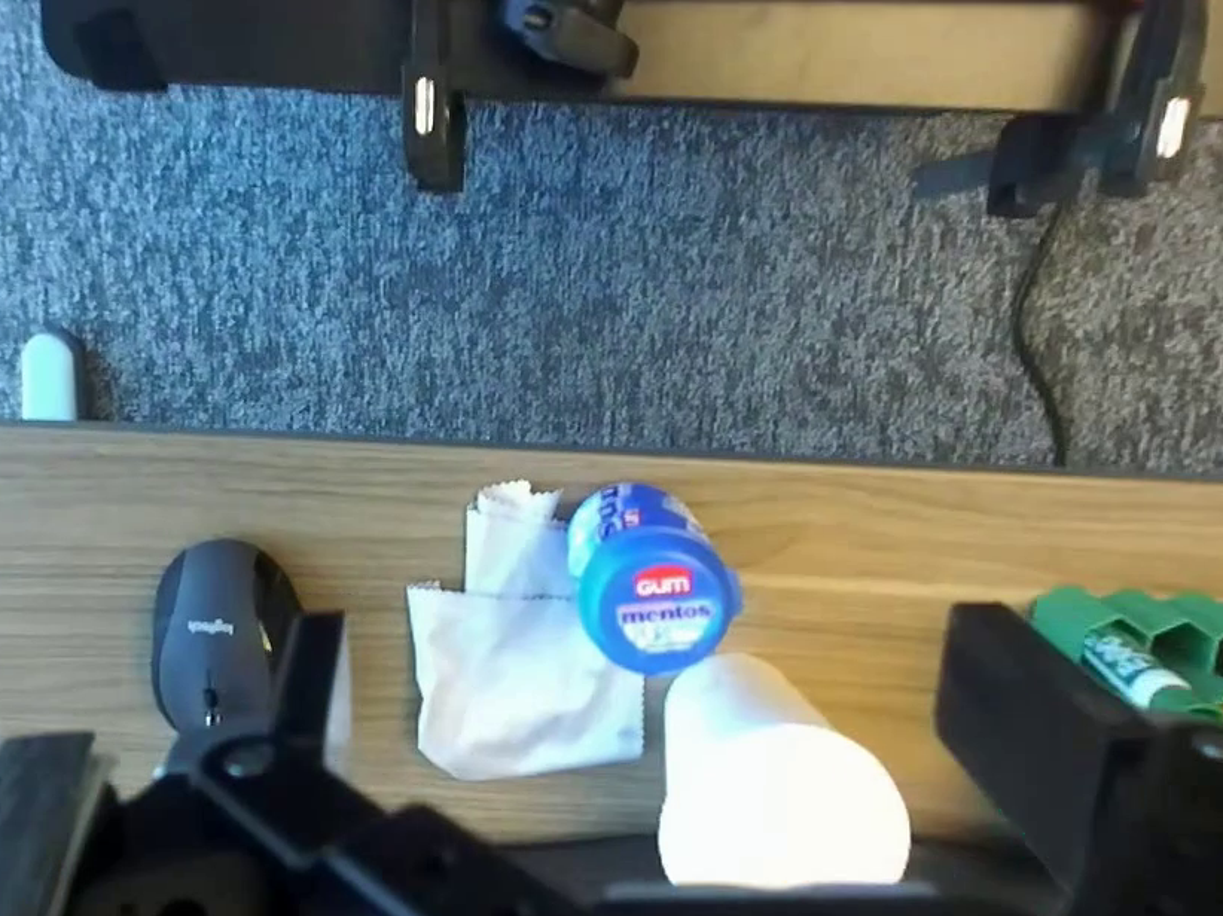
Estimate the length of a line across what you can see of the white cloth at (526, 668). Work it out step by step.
Actual size ~ 13.6 cm
Edges: (513, 482), (534, 773)
Size in the image = sqrt((534 - 513)**2 + (773 - 482)**2) = 292 px
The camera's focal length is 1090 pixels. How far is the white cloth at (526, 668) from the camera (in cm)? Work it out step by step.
Depth = focal length * actual size / size in the image = 1090 * 13.6 / 292 = 50.8 cm
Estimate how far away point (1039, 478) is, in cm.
46.2
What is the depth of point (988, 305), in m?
1.121
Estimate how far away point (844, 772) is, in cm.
37.8
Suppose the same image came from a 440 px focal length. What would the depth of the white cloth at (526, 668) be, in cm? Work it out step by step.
Depth = focal length * actual size / size in the image = 440 * 13.6 / 292 = 20.5 cm
